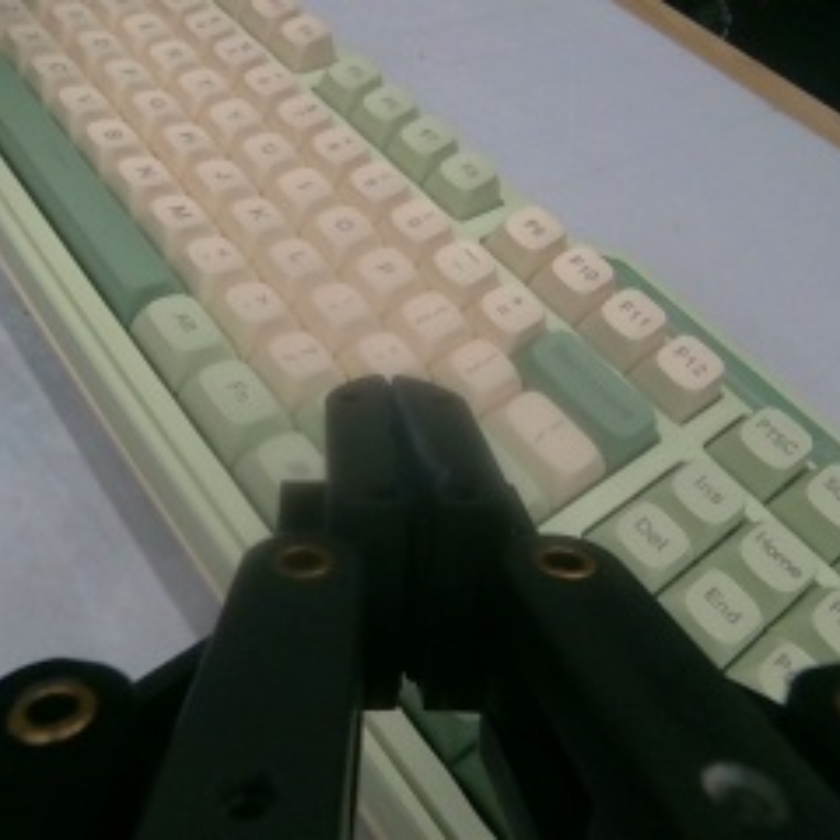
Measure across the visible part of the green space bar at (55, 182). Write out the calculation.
True span ~ 1.7 cm
Edge pixels: (33, 199), (84, 162)
Apparent span = sqrt((84 - 33)**2 + (199 - 162)**2) = 63 px
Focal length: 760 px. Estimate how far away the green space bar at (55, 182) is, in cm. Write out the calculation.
Distance from the camera = focal length * true span / apparent span = 760 * 1.7 / 63 = 20.5 cm
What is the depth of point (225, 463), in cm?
16.7
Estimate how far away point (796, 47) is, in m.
1.60
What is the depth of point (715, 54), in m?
0.47
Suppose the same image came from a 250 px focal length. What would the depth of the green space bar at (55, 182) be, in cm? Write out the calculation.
Distance from the camera = focal length * true span / apparent span = 250 * 1.7 / 63 = 6.7 cm
